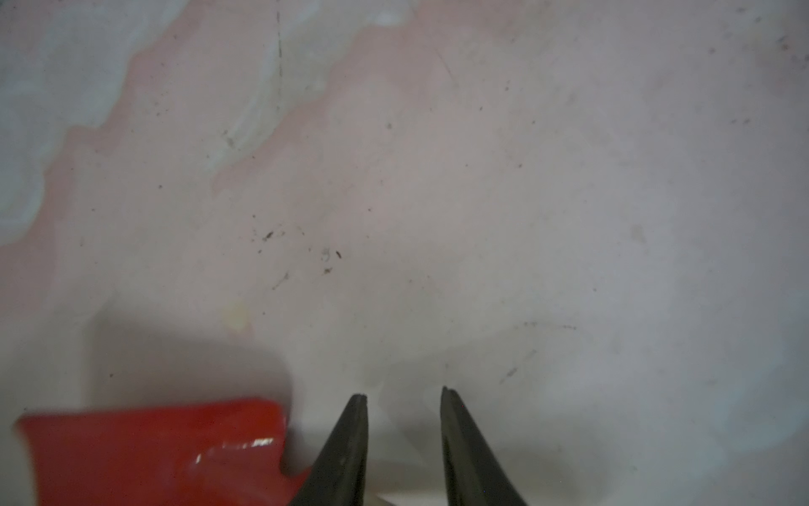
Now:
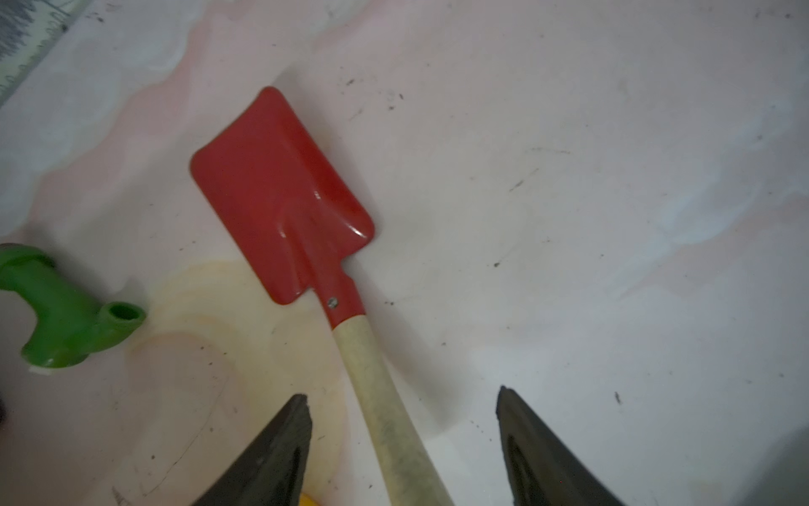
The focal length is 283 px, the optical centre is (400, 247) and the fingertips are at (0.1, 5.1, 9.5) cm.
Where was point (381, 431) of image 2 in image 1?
out of view
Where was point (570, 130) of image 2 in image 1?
[573, 296]
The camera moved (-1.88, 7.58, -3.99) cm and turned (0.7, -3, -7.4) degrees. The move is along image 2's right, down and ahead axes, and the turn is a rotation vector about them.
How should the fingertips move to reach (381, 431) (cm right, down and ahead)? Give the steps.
Same point in image 1: out of view, so can't triangulate
Depth ~ 10.9 cm
Right of the camera ~ -0.7 cm
Down from the camera ~ 6.6 cm
Offset = (right, down, depth) - fingertips = (-0.7, 6.6, 10.9) - (0.1, 5.1, 9.5) = (-0.8, 1.5, 1.4) cm
Between the fingers? no
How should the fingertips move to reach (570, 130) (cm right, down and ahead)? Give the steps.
Same point in image 1: (573, 296)
Lens distortion: small
Without the rotation = (573, 296) rotated by (-0.7, 3, 7.4) degrees = (586, 325)
Parallax in y = 325 - 130 = 195 px
Pixels from centre = 325 - 247 = 78 px
Depth = (focal length * move down - pixels from centre * move ahead) / parallax = (283 * 7.58 - 78 * (-3.99)) / 195 = (2145.14 - (-311.22)) / 195 = 2456.36 / 195 = 12.6 cm
Right of the camera ~ 7.6 cm
Down from the camera ~ -4.8 cm
Offset = (right, down, depth) - fingertips = (7.6, -4.8, 12.6) - (0.1, 5.1, 9.5) = (7.5, -9.9, 3.1) cm
Between the fingers? no
